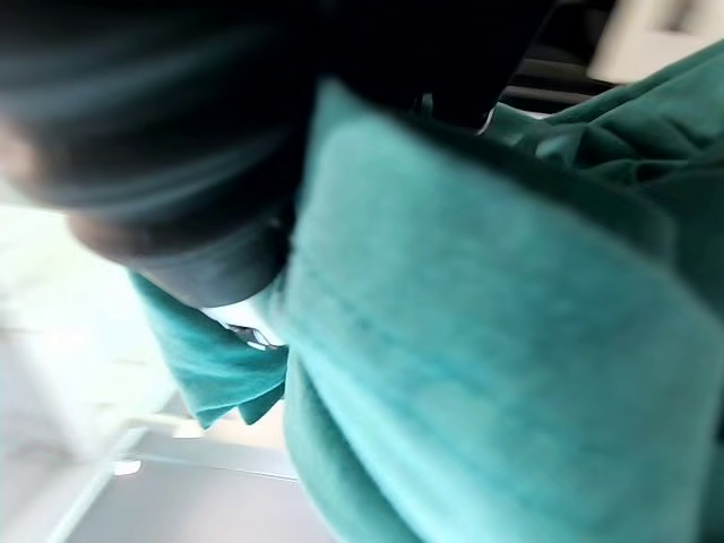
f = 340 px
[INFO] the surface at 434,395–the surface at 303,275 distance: 45 mm
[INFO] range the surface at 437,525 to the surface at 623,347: 62 mm
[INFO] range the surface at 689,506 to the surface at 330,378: 81 mm
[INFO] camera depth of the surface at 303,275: 90 mm
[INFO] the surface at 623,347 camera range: 70 mm
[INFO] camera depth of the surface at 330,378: 83 mm
